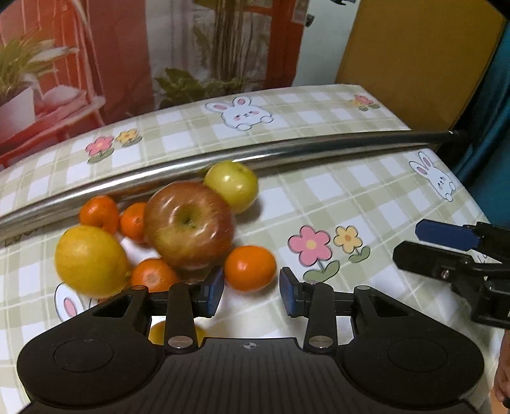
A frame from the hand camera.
- the long metal rod camera range: 201mm.
- the apple at (188, 222) width, estimated: 56mm.
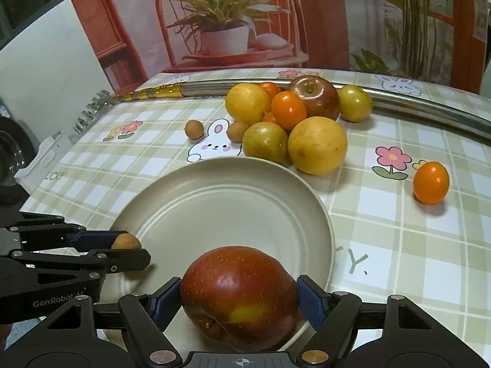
- the large red apple at (238, 295) camera range: 108mm.
